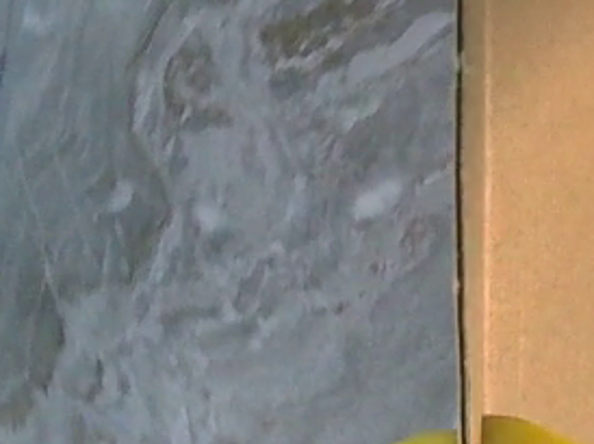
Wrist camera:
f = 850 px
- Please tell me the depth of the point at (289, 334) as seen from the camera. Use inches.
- 17.9 inches.
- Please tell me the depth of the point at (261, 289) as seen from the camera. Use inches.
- 18.0 inches.
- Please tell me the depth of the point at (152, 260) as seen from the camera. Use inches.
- 20.0 inches.
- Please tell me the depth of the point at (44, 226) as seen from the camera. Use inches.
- 22.3 inches.
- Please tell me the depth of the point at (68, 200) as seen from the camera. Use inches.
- 21.3 inches.
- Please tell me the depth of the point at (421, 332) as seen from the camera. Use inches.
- 15.6 inches.
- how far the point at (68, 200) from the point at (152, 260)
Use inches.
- 2.9 inches.
